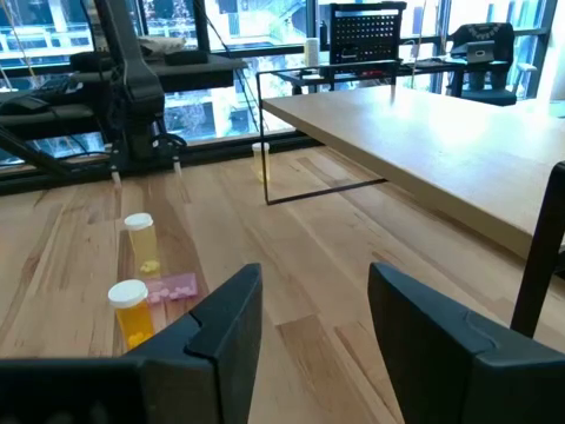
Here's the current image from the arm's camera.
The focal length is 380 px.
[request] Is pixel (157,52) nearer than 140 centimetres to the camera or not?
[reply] Yep.
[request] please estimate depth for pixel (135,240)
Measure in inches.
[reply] ~15.4 inches.
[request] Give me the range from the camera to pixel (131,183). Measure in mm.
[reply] ~651 millimetres.
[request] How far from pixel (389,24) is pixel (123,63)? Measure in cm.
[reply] ~212.1 centimetres.
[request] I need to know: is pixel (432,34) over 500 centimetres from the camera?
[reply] Nope.
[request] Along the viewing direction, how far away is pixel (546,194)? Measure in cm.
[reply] ~14.3 centimetres.
